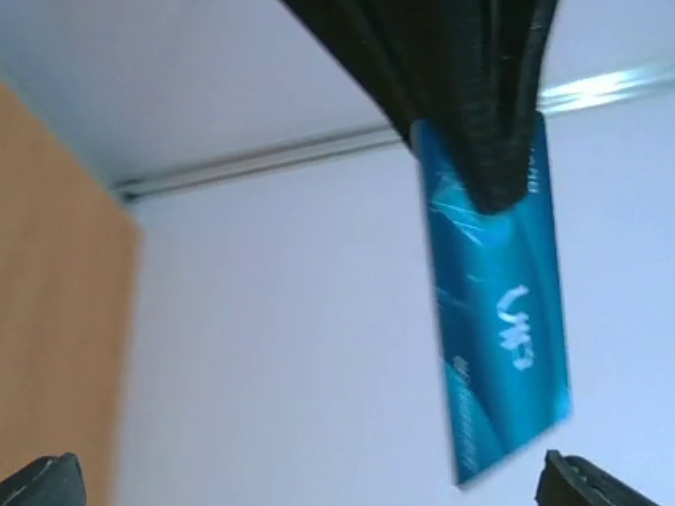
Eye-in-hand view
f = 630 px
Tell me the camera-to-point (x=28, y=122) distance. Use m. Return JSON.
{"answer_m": 0.657}
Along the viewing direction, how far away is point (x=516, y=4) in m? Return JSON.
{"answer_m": 0.145}
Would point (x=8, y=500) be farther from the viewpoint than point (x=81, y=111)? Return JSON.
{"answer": false}
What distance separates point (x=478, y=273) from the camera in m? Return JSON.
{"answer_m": 0.144}
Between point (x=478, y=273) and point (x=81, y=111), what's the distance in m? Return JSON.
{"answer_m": 0.725}
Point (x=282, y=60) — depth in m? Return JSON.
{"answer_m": 0.716}
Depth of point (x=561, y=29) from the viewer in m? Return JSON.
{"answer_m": 0.702}
